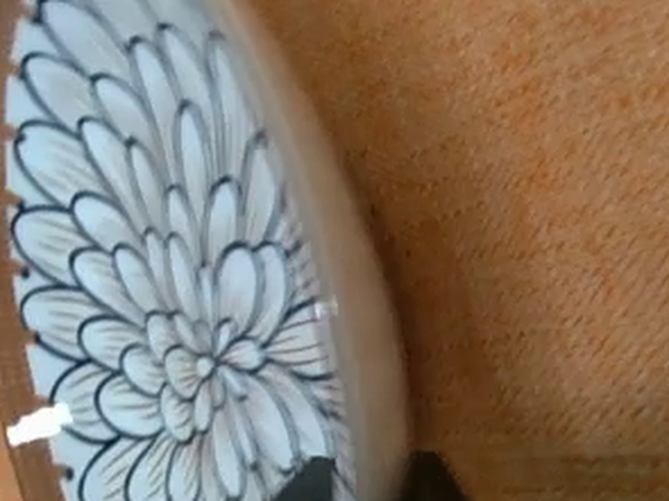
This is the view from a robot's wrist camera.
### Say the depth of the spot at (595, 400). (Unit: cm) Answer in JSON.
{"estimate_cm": 13.1}

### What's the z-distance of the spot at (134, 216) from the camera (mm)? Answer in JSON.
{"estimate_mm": 227}

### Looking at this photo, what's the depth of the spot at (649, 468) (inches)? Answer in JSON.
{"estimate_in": 4.9}

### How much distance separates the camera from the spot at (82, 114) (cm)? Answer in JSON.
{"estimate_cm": 23.1}

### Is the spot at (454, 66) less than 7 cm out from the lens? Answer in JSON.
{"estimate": false}

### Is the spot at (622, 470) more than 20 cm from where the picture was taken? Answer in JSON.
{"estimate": false}

